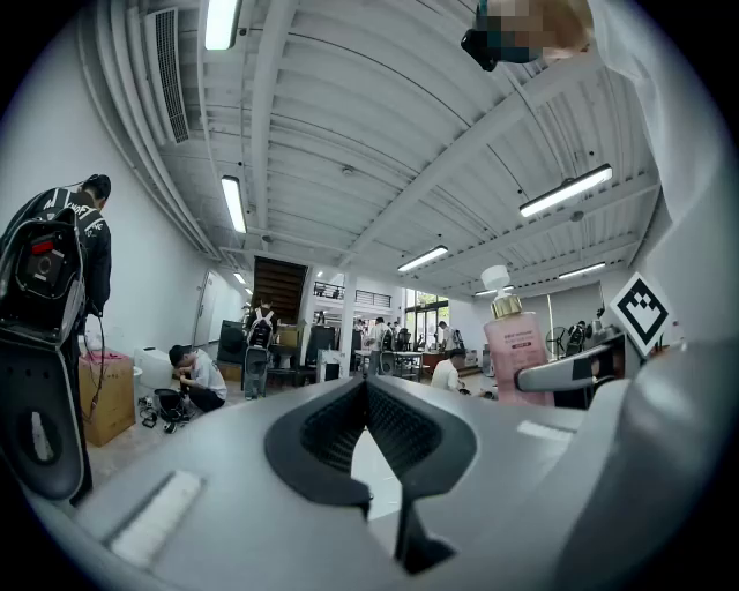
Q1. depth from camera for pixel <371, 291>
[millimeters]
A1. 5694 millimeters

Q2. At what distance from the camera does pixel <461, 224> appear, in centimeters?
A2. 252.1 centimeters

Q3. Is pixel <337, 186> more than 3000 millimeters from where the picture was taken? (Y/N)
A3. N

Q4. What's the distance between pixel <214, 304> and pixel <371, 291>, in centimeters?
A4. 501.8 centimeters

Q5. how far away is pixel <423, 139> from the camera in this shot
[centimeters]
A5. 130.3 centimeters

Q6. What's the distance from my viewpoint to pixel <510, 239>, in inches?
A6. 99.0 inches

